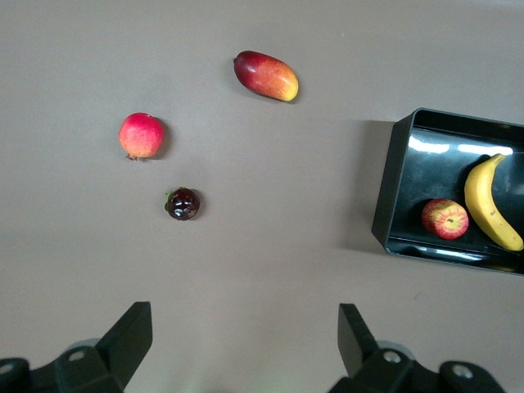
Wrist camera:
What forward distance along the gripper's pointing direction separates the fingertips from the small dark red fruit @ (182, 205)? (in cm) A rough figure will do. 41
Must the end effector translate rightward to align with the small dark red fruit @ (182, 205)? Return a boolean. false
